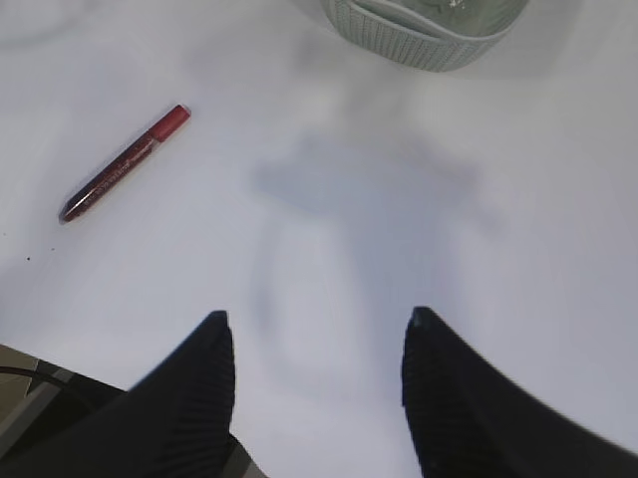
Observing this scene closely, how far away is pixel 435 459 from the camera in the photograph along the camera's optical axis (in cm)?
9.6

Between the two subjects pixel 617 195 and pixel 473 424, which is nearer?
pixel 473 424

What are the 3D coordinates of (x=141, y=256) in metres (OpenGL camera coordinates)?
(-0.143, -0.029, -0.390)

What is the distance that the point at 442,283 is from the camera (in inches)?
15.15

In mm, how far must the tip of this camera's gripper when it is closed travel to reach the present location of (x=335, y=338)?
269

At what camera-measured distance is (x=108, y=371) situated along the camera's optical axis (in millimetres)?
380

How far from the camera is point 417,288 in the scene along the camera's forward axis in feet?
1.261

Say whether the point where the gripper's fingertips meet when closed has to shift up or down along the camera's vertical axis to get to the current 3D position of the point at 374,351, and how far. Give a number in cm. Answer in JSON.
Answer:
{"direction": "down", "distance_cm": 7.6}

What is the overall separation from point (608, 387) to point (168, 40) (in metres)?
0.444

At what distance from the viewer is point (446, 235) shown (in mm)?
389

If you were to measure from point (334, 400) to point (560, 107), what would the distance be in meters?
0.296

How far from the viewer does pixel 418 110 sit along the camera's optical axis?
401mm

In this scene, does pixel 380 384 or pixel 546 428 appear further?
pixel 380 384

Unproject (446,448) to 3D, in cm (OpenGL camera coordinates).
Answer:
(2.2, -4.1, -8.8)

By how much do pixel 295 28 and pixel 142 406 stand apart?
382mm

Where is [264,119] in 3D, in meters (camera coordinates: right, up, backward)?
(-0.046, 0.083, -0.401)

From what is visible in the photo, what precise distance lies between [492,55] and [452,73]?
0.121 feet

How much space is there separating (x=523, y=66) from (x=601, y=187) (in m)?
0.116

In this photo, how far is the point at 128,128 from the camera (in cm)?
40.1

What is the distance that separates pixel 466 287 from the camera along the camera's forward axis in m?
0.384

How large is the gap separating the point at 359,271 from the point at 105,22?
295 millimetres

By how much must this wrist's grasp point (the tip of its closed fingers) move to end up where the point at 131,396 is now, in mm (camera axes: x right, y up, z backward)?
(-30, -4, 40)

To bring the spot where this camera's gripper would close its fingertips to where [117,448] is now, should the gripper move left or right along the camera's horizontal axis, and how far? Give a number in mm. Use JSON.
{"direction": "left", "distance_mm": 26}

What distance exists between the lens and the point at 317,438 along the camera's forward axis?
374mm

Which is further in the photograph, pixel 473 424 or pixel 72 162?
pixel 72 162
